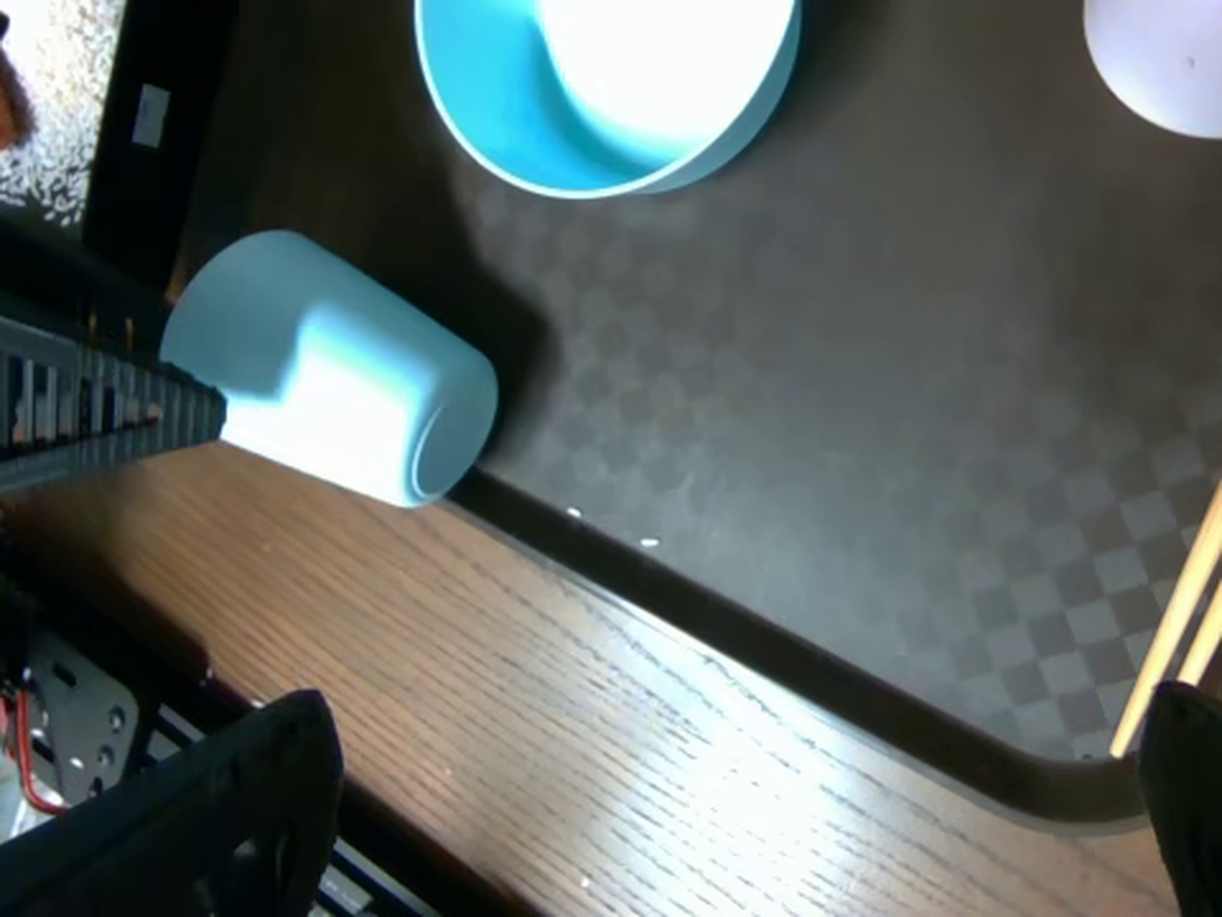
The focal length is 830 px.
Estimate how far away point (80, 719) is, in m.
0.349
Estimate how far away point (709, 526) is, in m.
0.279
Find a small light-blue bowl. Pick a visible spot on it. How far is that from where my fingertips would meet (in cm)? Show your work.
Where the fingertips would meet: pixel (718, 758), depth ≈ 9.5 cm
Small light-blue bowl: pixel (602, 110), depth ≈ 27.8 cm
Ahead = object depth − fingertip depth = 27.8 − 9.5 = 18.3 cm
Right of the fingertips ≈ -4.0 cm
Down from the fingertips ≈ -15.1 cm
Distance = √(ahead² + right² + down²) = √(18.3² + (-4.0)² + (-15.1)²) = 24.1 cm
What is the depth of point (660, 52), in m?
0.270
